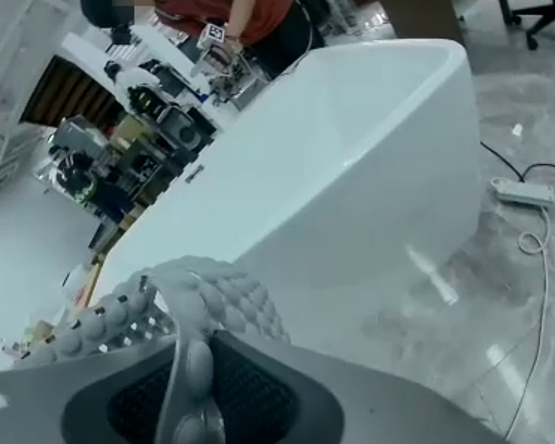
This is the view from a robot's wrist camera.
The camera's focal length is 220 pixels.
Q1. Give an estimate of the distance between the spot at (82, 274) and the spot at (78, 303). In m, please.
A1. around 1.50 metres

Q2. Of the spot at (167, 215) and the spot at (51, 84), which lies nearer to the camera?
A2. the spot at (167, 215)

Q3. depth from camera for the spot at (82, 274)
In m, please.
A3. around 2.34 metres

